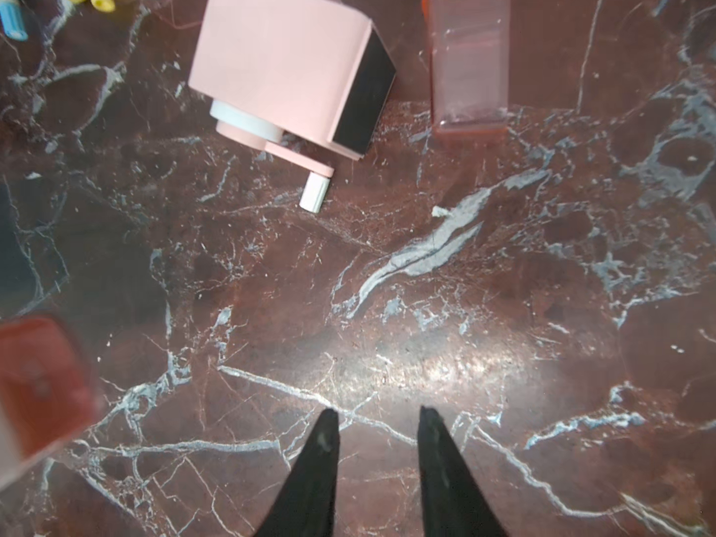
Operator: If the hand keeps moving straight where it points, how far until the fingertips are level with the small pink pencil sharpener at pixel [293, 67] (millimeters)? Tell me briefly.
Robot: 88 mm.
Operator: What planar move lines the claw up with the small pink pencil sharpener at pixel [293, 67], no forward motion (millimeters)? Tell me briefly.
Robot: Just 35 mm to the left and 84 mm up.
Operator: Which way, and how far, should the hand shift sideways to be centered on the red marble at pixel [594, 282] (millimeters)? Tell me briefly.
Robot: Maybe 106 mm to the right.
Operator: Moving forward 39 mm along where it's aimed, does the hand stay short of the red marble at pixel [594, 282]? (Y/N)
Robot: Y.
